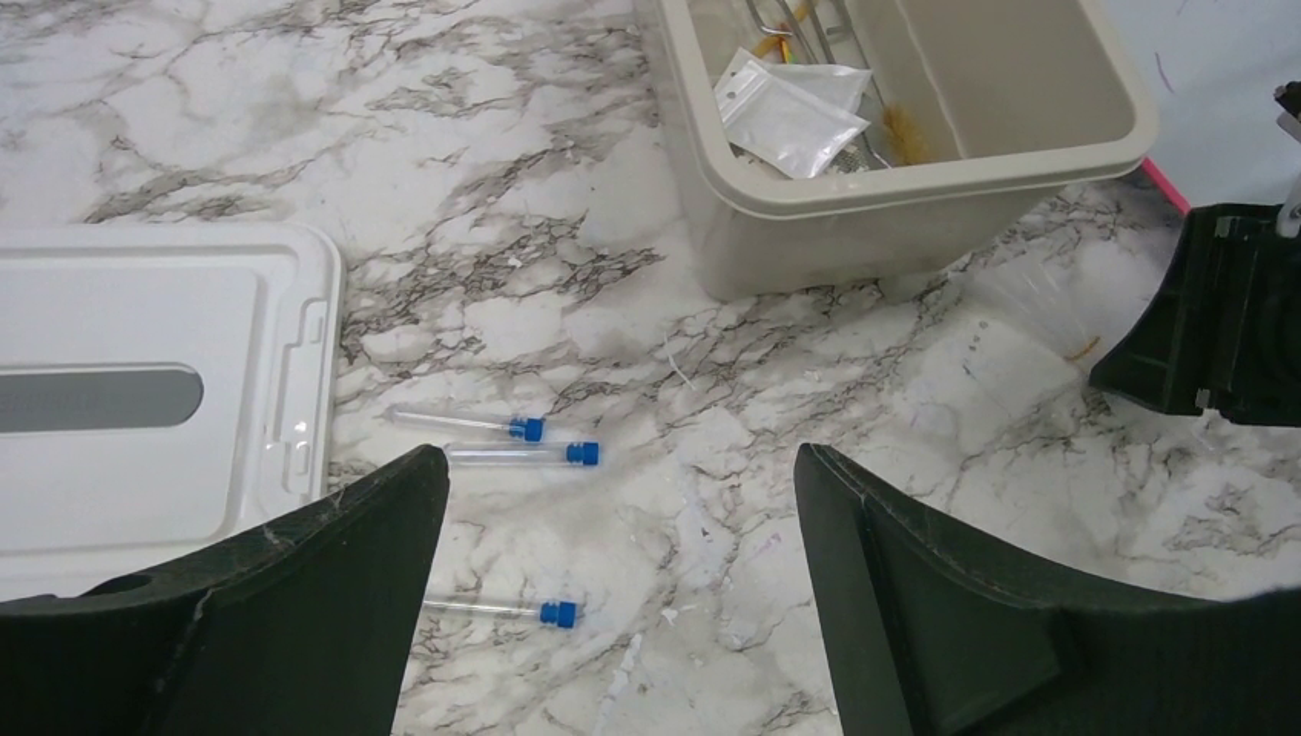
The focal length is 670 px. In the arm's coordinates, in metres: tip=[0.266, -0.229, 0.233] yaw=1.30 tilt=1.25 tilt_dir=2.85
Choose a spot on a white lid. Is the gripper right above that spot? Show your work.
White lid: at (169, 325)
Going straight down, the gripper lands at: (602, 564)
Offset right in the image: about -0.238 m
Offset up in the image: about 0.121 m
Image right, in the arm's axes = (cos(yaw), sin(yaw)) = (cos(1.30), sin(1.30)) = (0.267, 0.964)
Image up, in the arm's axes = (-sin(yaw), cos(yaw)) = (-0.964, 0.267)
Move = offset right * image right + offset up * image up = -0.238 * (0.267, 0.964) + 0.121 * (-0.964, 0.267) = (-0.180, -0.197) m
Goal = tip + move = (0.266, -0.229) + (-0.180, -0.197) = (0.086, -0.426) m
Distance to move = sqrt((-0.180)^2 + (-0.197)^2) = 0.267 m
Lined up (within 0.02 m)? 0.267 >= 0.02, so no
